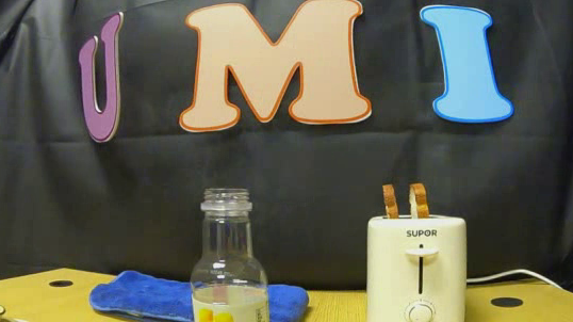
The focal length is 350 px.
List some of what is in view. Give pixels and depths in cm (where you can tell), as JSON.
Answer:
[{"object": "tabletop", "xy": [506, 302], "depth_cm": 40.2}, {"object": "white toaster", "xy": [418, 275], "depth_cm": 33.6}, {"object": "uncapped water bottle", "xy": [232, 291]}]

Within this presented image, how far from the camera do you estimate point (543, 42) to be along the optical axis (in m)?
0.52

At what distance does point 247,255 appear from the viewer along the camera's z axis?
0.24m

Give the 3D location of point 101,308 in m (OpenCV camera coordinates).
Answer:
(-0.294, 0.238, 0.417)

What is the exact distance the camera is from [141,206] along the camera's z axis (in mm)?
692

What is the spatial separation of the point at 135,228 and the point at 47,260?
1.283 feet

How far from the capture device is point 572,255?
1.489ft

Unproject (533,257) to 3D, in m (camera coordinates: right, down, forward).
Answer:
(0.462, 0.195, 0.491)

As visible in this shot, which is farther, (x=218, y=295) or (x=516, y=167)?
(x=516, y=167)

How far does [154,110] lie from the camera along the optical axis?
70.4 centimetres

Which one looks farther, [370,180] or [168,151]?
[168,151]

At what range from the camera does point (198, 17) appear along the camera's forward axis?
2.307 ft

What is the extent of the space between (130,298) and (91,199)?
0.41 m

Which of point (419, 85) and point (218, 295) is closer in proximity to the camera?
point (218, 295)

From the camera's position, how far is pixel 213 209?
0.801ft

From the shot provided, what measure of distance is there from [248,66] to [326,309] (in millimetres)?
528

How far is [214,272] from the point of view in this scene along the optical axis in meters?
0.23

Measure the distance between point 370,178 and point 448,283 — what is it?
290 millimetres
